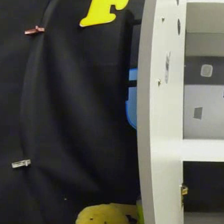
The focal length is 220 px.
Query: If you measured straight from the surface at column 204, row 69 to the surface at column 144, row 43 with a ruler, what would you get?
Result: around 54.3 cm
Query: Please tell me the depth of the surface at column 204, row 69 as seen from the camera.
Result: around 67.4 cm
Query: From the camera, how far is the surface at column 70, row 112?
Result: around 94.7 cm
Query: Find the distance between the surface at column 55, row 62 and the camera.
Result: around 100.4 cm
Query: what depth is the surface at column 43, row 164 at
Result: around 96.4 cm
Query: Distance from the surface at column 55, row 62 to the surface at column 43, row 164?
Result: around 53.6 cm
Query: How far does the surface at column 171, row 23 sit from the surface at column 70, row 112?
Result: around 71.7 cm
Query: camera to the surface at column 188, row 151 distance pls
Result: around 45.5 cm
